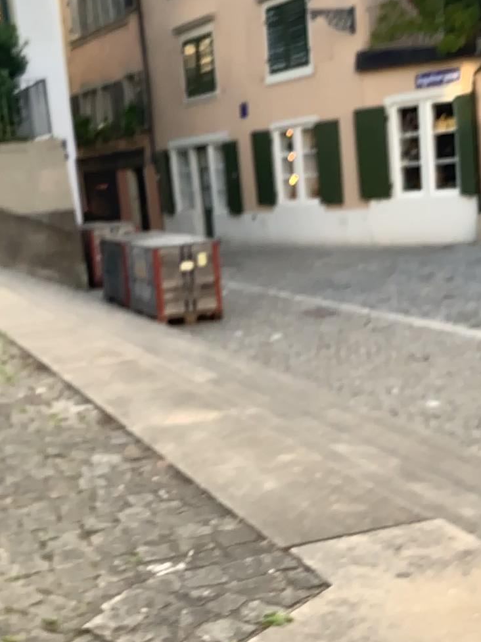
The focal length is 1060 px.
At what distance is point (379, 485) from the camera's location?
91.9 inches

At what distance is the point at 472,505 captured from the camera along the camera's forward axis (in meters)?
2.48

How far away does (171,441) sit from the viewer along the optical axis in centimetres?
277

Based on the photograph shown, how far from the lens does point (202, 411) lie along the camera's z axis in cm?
304

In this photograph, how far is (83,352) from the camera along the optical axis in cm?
400

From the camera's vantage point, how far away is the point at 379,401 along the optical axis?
15.1ft

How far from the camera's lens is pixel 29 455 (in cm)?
278

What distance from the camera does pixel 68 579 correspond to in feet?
6.42

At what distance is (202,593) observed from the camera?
6.05ft
